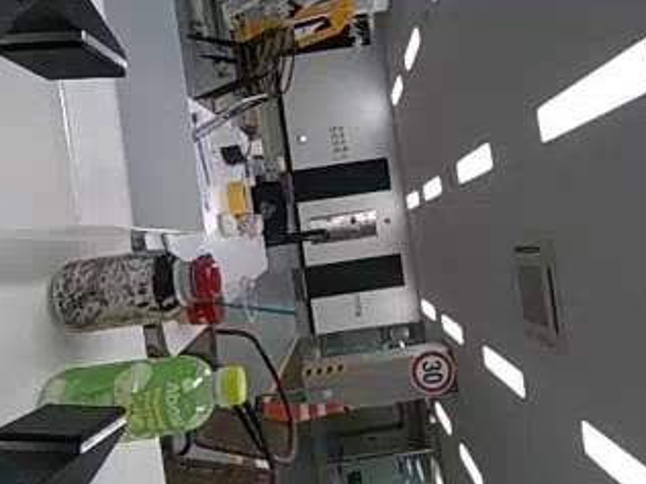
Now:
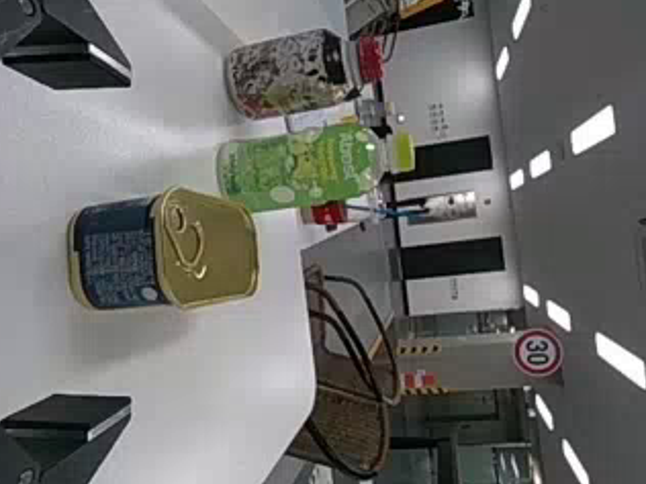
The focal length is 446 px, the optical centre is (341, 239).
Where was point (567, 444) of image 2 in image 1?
[463, 447]
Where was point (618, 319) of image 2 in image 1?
[501, 335]
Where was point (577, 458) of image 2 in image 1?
[472, 460]
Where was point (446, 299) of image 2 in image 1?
[350, 316]
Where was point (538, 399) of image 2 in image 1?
[438, 406]
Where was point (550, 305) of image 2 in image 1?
[445, 319]
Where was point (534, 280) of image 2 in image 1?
[431, 296]
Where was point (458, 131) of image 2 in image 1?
[358, 153]
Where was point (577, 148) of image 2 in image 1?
[462, 178]
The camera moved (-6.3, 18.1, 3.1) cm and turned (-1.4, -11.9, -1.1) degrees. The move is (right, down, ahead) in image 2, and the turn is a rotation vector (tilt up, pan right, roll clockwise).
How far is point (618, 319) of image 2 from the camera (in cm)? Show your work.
Same point in image 1: (501, 335)
Lens distortion: small
Without the rotation = (501, 335) rotated by (1.4, 11.9, 1.1) degrees = (612, 337)
Disparity in y = 337 - 319 = 18 px
Pixels from centre = 337 - 239 = 98 px
Depth = (focal length * move down - pixels from centre * move ahead) / disparity = (446 * 18.1 - 98 * 3.1) / 18 = (8072.6 - 303.8) / 18 = 7768.8 / 18 = 431.6 cm
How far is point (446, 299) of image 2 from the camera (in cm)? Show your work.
Same point in image 1: (350, 316)
Lens distortion: small
Without the rotation = (350, 316) rotated by (1.4, 11.9, 1.1) degrees = (443, 308)
Disparity in y = 308 - 299 = 9 px, too small to triangulate
Estimated depth: about 861.8 cm
